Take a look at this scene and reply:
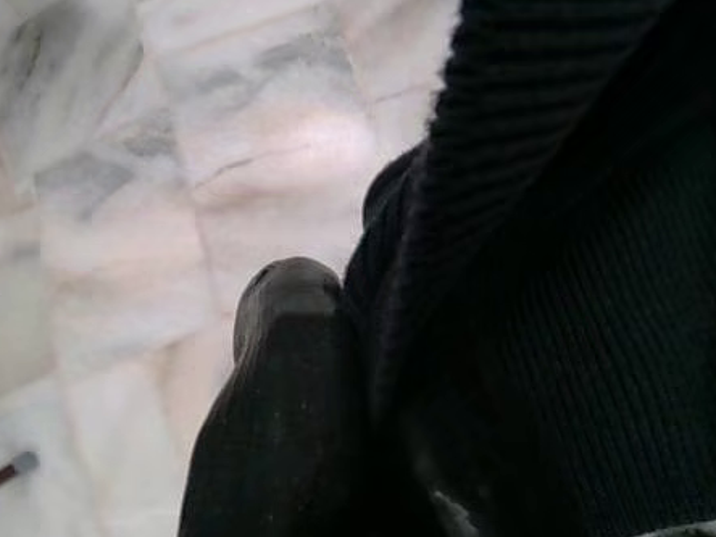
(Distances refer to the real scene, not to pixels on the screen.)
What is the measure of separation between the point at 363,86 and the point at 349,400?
832 millimetres

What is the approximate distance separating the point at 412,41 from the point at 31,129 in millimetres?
618

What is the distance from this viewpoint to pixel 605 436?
0.085 m

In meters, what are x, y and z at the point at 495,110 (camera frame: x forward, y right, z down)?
(0.071, 0.015, -0.017)

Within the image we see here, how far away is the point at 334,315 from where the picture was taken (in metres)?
0.070

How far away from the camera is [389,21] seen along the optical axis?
0.863 m

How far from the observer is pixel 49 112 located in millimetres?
995

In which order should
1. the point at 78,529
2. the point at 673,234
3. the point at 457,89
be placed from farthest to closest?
the point at 78,529
the point at 673,234
the point at 457,89

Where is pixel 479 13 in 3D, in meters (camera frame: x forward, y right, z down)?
(0.065, 0.012, -0.025)

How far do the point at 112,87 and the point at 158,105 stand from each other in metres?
0.098

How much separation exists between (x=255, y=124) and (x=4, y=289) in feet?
1.501

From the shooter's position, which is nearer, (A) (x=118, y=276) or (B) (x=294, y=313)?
(B) (x=294, y=313)

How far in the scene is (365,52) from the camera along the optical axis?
0.863 m

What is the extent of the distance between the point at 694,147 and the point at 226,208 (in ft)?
2.662

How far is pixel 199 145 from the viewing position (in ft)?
2.961

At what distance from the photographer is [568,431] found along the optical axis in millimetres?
86

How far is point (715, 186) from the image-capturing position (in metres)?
0.090

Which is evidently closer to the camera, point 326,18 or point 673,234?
point 673,234

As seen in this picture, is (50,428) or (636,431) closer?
(636,431)

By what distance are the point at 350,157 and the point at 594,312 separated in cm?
76.4

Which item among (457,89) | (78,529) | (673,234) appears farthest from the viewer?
(78,529)

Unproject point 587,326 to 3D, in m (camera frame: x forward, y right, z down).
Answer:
(0.088, 0.030, 0.008)

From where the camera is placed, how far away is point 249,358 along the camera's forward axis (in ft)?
0.212
